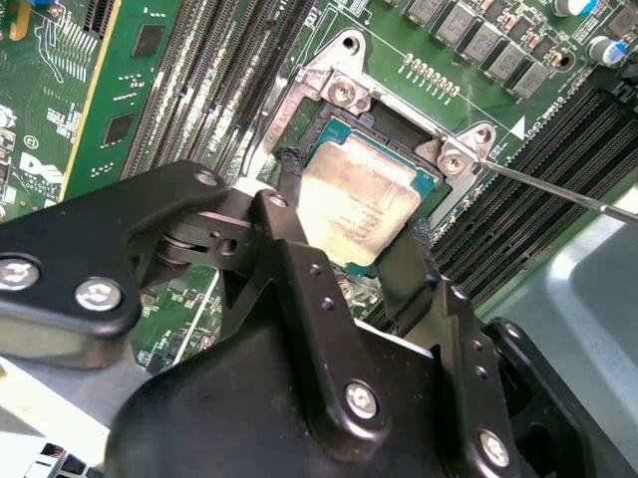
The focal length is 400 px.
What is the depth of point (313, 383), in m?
0.063
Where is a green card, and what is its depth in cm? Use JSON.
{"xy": [111, 111], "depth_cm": 11.4}
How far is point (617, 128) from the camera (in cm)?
13.5
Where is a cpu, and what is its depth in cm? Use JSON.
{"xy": [358, 204], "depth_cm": 14.4}
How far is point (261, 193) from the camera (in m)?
0.111
